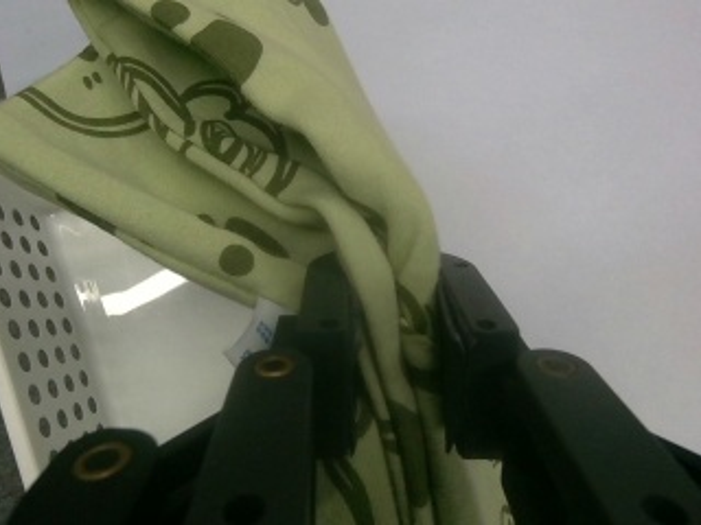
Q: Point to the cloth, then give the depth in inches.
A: column 239, row 132, 4.3 inches
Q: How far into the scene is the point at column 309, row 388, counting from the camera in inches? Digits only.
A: 2.6
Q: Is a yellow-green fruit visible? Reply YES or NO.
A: NO
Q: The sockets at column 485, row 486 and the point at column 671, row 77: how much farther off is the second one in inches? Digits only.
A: no sockets in this image
